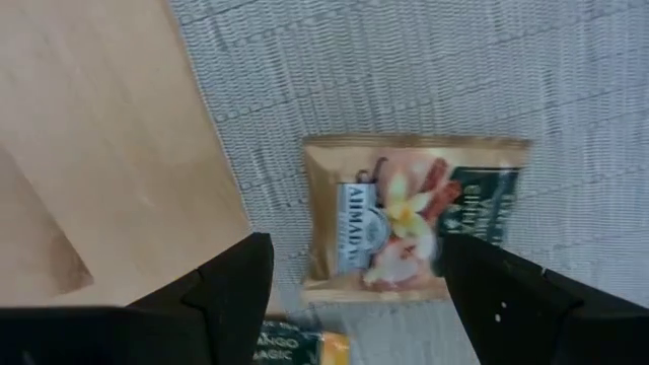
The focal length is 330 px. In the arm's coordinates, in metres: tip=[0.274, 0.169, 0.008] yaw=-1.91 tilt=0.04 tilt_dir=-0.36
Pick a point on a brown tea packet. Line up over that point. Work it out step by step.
Brown tea packet: at (415, 219)
Going straight down, the gripper lands at: (356, 231)
Offset right in the image ≈ 0.021 m
Offset up in the image ≈ 0.004 m
Image right, in the arm's axes = (cos(yaw), sin(yaw)) = (cos(-1.91), sin(-1.91)) = (-0.333, -0.943)
Image up, in the arm's axes = (-sin(yaw), cos(yaw)) = (0.943, -0.333)
Move = offset right × image right + offset up × image up = 0.021 × (-0.333, -0.943) + 0.004 × (0.943, -0.333) = (-0.003, -0.021) m
Target = tip + move = (0.274, 0.169) + (-0.003, -0.021) = (0.271, 0.148) m
Length of the move = √((-0.003)² + (-0.021)²) = 0.021 m
Already lined up (within 0.02 m)? 0.021 ≥ 0.02, so no
